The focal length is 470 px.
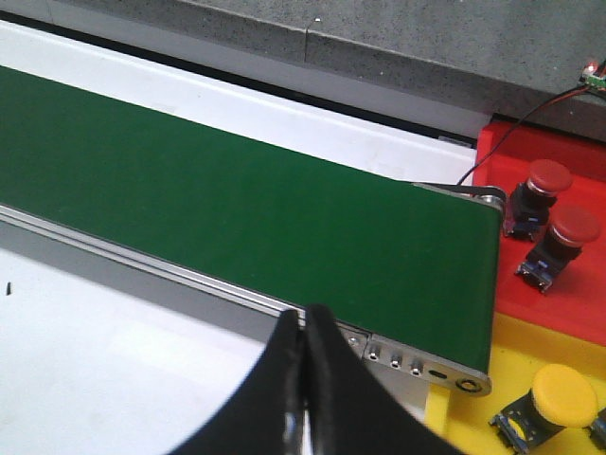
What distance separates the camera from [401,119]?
1.862 ft

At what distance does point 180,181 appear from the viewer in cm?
38.5

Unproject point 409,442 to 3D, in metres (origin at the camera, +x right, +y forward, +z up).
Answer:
(0.014, 0.062, -0.030)

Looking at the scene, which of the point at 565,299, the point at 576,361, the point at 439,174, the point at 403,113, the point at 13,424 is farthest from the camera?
the point at 403,113

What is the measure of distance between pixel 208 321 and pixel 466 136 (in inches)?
14.45

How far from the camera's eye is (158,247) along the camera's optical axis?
34.0 cm

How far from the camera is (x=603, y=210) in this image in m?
0.490

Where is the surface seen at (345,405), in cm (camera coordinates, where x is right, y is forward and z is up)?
(0.7, 7.2, -2.9)

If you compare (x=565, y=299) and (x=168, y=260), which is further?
(x=565, y=299)

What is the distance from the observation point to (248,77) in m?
0.600

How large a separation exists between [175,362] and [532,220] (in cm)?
33.6

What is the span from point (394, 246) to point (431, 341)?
7.8 cm

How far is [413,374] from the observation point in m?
0.308

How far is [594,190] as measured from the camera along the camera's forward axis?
51.0 centimetres

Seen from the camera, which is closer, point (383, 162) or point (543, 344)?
point (543, 344)

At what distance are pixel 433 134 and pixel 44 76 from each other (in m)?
0.487

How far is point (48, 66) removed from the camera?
0.601 m

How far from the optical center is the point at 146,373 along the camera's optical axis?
0.352 meters

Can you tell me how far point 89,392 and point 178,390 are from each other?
0.063 m

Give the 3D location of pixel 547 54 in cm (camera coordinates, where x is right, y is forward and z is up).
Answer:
(27.0, 51.3, 17.6)

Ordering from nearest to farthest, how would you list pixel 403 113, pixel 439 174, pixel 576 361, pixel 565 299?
pixel 576 361 < pixel 565 299 < pixel 439 174 < pixel 403 113

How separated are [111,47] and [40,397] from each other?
0.476m
